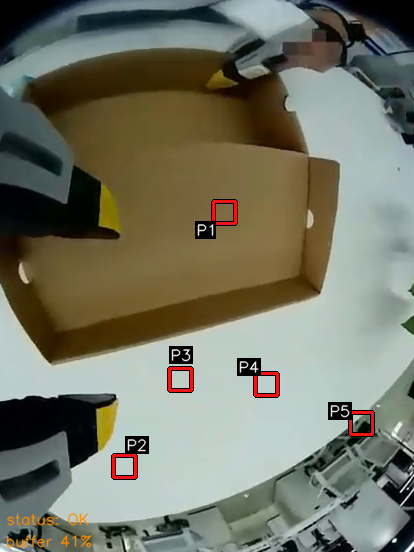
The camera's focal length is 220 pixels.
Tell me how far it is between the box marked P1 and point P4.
285 mm

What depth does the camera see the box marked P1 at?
192 mm

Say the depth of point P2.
258 mm

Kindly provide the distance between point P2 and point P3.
235 mm

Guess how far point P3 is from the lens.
273 mm

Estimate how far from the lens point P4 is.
321 mm

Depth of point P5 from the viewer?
1860 mm

